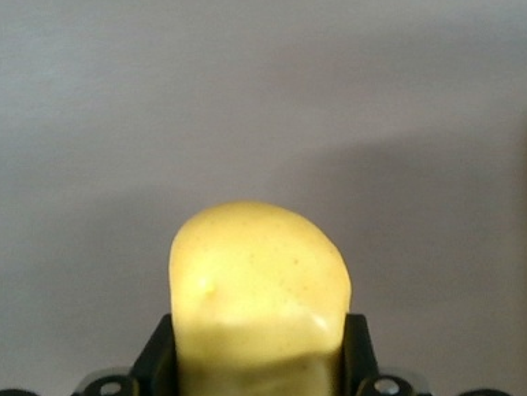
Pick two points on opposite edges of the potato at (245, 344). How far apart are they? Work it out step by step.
Actual size ~ 4.4 cm
Edge pixels: (175, 344), (341, 344)
Size in pixels = 341 - 175 = 166 px
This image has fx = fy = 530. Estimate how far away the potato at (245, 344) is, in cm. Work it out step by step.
Distance = focal length * actual size / size in pixels = 530 * 4.4 / 166 = 14.0 cm
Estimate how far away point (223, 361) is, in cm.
13.6
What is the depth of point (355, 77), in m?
0.255
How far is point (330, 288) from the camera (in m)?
0.144
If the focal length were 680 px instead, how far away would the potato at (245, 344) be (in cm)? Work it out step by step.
Distance = focal length * actual size / size in pixels = 680 * 4.4 / 166 = 18.0 cm
